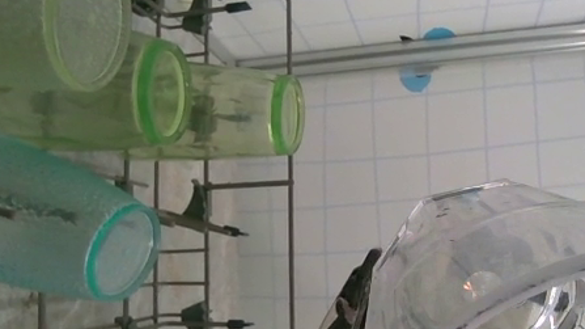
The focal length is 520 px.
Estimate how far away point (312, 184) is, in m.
0.815
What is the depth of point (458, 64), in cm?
78.6
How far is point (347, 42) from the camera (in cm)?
77.8
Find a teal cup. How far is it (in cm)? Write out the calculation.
Position in the image: (55, 239)
Edges: (15, 286), (65, 159)
Apparent size = √((65 − 15)² + (286 − 159)²) = 136 px
True size ≈ 6.9 cm
Distance from the camera = focal length × true size / apparent size = 520 × 6.9 / 136 = 26.4 cm
